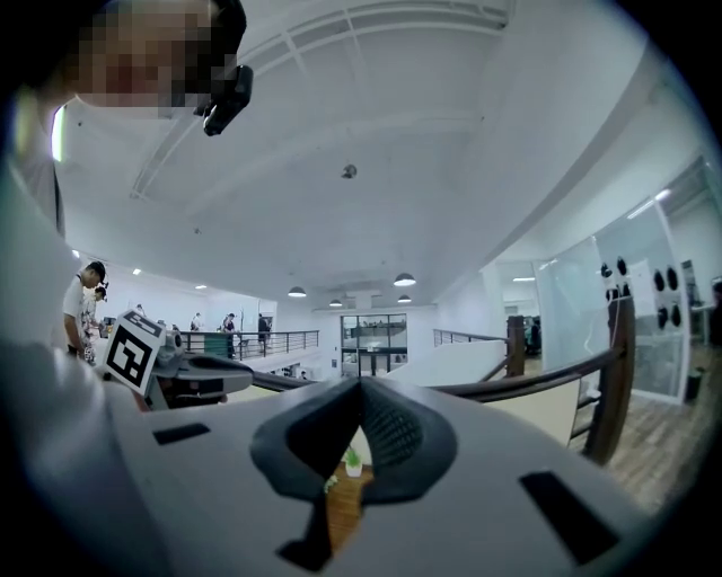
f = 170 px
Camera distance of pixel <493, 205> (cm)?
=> Approximately 170.2 cm.
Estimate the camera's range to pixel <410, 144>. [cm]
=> Approximately 191.5 cm.
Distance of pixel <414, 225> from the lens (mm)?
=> Approximately 3597 mm.
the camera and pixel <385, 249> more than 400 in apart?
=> No.
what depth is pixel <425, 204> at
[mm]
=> Approximately 3015 mm.
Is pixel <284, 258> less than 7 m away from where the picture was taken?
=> Yes.
